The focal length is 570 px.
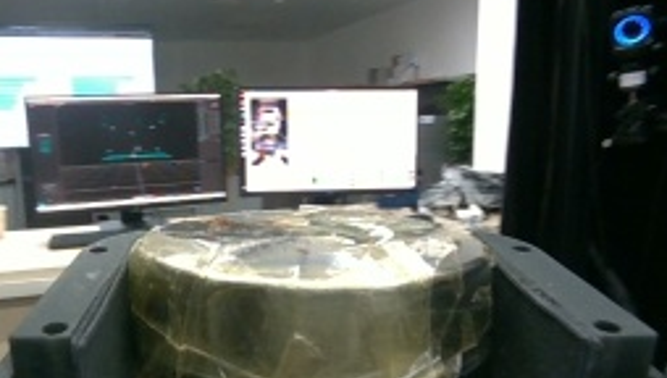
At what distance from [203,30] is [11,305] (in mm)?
4699

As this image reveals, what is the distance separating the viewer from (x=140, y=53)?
3.590 m

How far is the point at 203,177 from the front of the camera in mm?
1825

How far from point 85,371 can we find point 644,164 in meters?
1.326

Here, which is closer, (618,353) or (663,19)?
(618,353)

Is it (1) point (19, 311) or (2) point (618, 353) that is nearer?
(2) point (618, 353)

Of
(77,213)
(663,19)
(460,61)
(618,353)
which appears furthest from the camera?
(460,61)

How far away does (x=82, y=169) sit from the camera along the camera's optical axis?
5.398 feet

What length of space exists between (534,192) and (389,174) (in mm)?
768

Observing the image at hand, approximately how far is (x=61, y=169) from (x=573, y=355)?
1762mm

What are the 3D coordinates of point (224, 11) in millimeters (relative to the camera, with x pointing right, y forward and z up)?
(-990, 5150, 1585)

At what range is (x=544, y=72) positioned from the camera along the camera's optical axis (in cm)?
128.0

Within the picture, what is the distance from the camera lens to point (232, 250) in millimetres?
78

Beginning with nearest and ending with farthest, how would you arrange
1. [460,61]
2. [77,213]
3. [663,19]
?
[663,19] < [77,213] < [460,61]

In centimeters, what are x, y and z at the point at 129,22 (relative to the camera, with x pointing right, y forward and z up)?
(-184.0, 506.2, 150.6)

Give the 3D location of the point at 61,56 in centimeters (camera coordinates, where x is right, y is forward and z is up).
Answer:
(-167.4, 338.7, 82.2)

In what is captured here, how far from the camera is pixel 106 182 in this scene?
1.673 meters

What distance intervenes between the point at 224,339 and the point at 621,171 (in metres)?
1.334

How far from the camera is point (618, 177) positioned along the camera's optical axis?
126.8cm

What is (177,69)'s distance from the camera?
18.350 feet

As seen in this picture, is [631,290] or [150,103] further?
[150,103]

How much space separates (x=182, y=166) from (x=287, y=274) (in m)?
1.791

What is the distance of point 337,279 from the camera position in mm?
70
